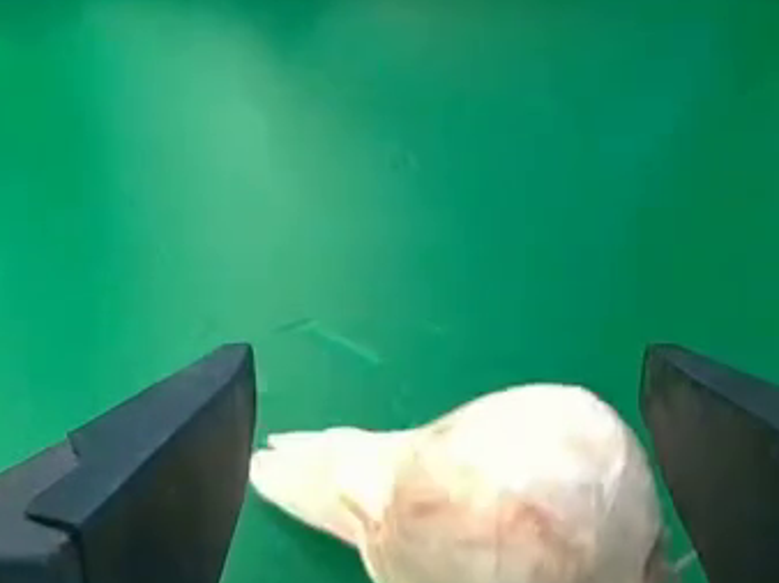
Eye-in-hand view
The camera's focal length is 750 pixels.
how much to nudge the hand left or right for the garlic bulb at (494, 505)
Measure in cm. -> The left/right displacement of the garlic bulb at (494, 505) relative to the tool tip is 0.4 cm to the right.
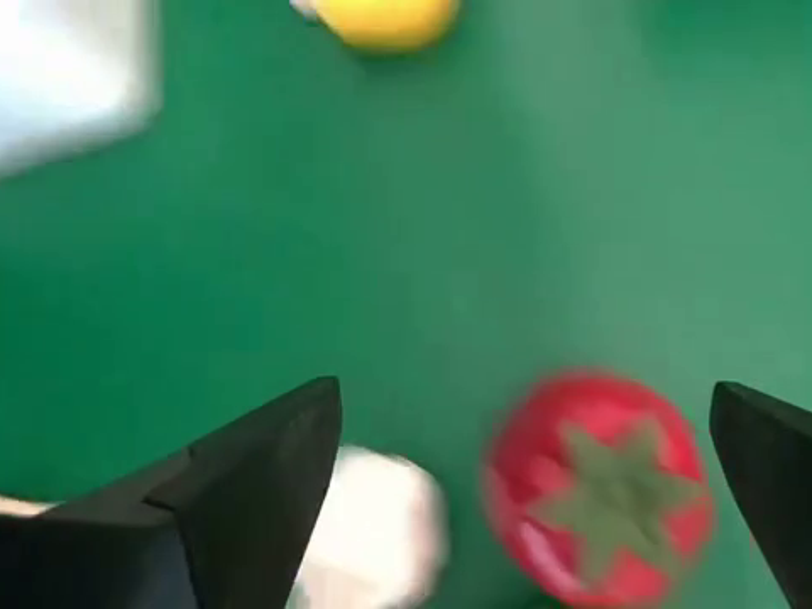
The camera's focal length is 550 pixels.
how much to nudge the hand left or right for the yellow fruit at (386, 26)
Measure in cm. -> The left/right displacement of the yellow fruit at (386, 26) relative to the tool tip is 5.4 cm to the left.
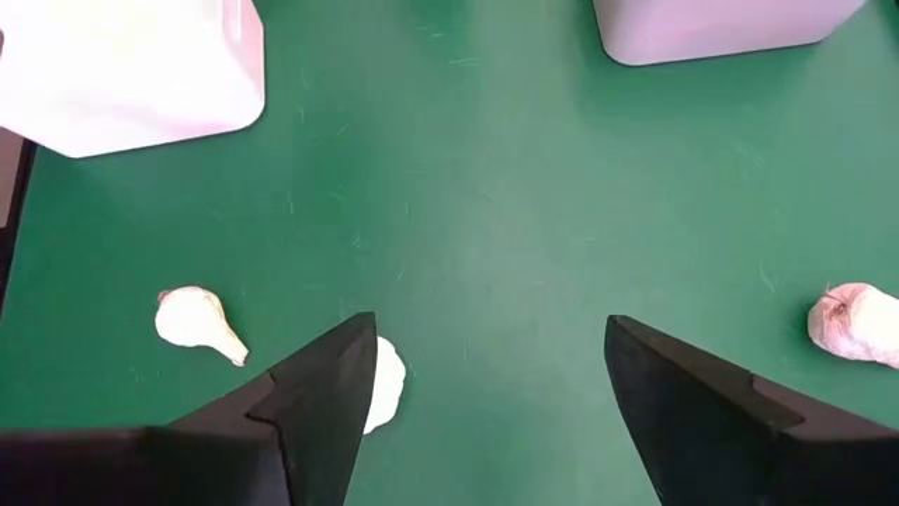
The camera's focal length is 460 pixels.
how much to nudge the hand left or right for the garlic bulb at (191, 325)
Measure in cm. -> The left/right displacement of the garlic bulb at (191, 325) relative to the tool tip is 18.0 cm to the left.
